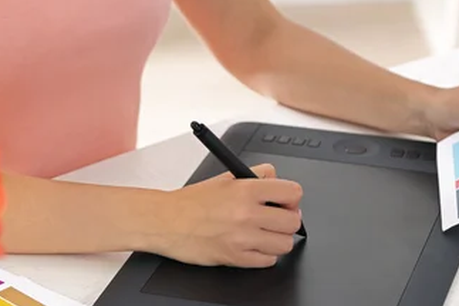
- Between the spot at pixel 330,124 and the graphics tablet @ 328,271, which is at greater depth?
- The spot at pixel 330,124 is more distant.
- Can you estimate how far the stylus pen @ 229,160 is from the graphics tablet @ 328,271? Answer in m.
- My estimate is 0.131 metres.
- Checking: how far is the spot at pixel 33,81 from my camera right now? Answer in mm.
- Its depth is about 1623 millimetres.
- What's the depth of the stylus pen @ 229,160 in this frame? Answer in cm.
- Looks like 142.9 centimetres.
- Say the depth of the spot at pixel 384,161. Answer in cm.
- It's 155.9 centimetres away.
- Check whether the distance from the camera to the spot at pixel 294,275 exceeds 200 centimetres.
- no
